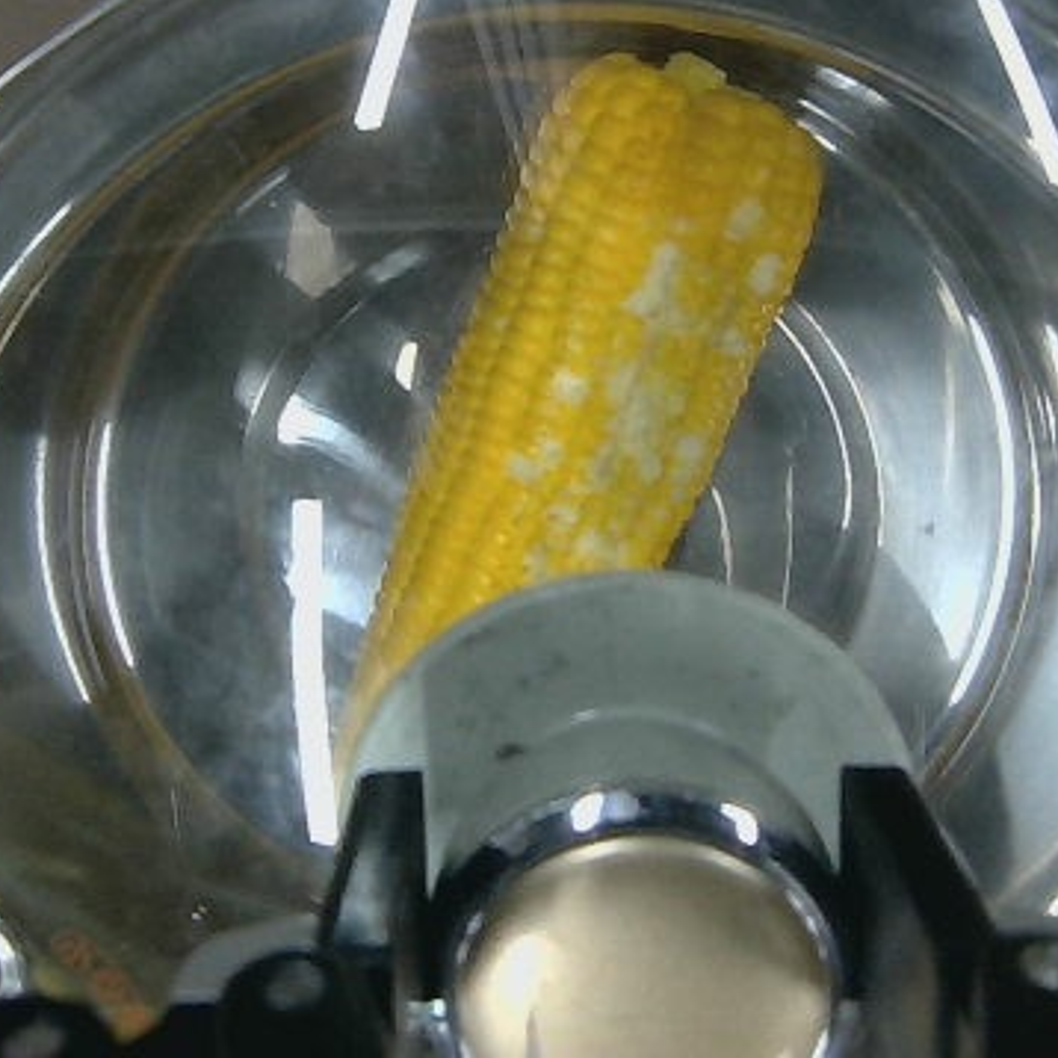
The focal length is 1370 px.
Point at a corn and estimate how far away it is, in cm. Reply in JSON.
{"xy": [651, 246], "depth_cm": 22.7}
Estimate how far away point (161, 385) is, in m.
0.272
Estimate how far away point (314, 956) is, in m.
0.113
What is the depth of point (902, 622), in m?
0.290
